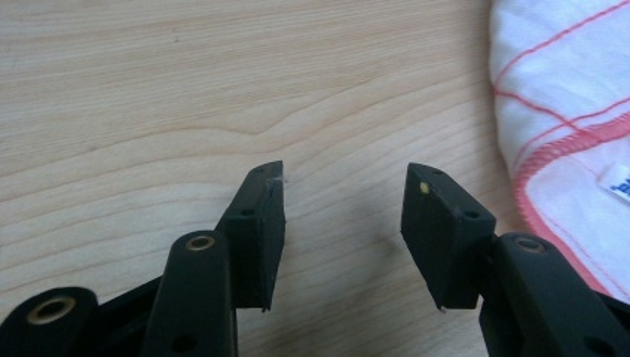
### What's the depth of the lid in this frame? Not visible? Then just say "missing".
missing

### Identify the one closer to the camera: the surface at (419, 189) or the surface at (33, 153).
The surface at (419, 189)

### Please report the distance between the lens and the surface at (494, 208).
11.8cm

